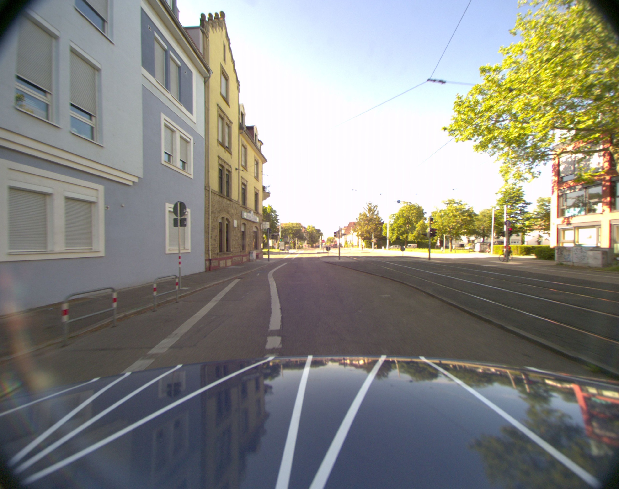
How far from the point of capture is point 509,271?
13163 mm

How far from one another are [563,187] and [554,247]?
5472 millimetres

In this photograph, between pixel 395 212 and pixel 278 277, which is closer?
pixel 278 277

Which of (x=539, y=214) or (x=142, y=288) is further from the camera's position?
(x=539, y=214)

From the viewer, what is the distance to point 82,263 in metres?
6.40

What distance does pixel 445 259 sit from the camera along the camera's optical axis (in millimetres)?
24849

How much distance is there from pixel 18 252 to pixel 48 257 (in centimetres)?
53

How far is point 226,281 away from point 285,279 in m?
2.84

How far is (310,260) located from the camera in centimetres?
2247

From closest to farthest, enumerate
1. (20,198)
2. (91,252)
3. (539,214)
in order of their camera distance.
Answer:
(20,198) → (91,252) → (539,214)

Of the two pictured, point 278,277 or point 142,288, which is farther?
point 278,277

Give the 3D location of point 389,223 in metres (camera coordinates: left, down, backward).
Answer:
(-21.57, -6.49, -59.32)

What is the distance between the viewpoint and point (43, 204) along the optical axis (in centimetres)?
561

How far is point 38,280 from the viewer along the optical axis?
17.8 ft

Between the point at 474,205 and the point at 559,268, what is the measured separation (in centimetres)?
2445

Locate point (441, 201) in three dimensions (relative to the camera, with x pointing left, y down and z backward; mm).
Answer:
(-22015, -7579, -36538)

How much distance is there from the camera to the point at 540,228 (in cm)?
3483

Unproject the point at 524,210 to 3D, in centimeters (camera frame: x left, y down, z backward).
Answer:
(-3365, -579, -3428)

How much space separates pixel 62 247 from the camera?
6036mm

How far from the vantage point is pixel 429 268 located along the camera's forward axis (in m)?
13.7

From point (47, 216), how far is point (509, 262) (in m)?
28.2

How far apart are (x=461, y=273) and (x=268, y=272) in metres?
11.1

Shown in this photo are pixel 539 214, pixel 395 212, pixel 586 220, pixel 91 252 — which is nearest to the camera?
pixel 91 252
